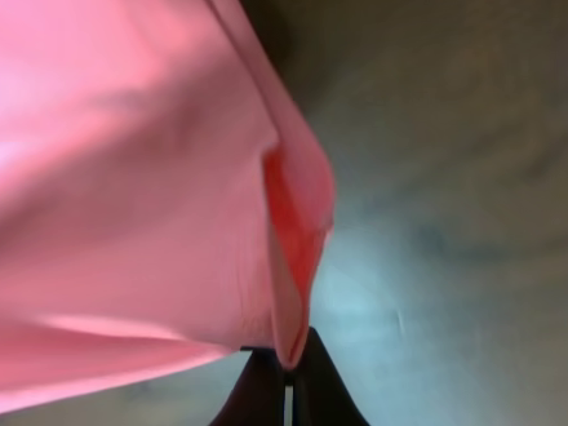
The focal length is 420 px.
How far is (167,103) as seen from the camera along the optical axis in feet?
0.519

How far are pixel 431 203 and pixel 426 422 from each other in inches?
5.41

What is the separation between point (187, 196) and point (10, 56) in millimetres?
80

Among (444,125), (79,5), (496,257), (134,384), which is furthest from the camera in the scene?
(134,384)

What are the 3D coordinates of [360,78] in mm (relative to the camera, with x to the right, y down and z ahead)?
(29, -51, 159)

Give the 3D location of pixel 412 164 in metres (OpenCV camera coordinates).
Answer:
(0.053, -0.020, 0.173)

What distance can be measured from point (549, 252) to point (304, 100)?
0.134m

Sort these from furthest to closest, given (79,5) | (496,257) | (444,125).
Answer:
(496,257)
(444,125)
(79,5)

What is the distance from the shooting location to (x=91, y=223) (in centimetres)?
17.5

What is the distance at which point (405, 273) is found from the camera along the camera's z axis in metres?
0.196

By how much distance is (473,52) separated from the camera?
15.5 centimetres

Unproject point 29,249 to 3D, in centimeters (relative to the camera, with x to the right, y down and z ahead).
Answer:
(-11.0, 1.6, 18.2)

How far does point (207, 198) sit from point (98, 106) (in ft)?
0.175

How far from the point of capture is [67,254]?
0.181 meters

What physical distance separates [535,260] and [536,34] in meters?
0.100

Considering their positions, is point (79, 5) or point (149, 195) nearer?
point (79, 5)

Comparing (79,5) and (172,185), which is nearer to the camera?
(79,5)

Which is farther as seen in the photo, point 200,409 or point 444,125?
point 200,409

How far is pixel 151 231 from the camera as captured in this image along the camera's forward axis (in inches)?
6.86

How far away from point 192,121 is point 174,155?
0.051 feet

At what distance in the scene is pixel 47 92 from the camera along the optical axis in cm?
15.5

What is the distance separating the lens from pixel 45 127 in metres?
0.161

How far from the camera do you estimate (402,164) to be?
17.3 centimetres
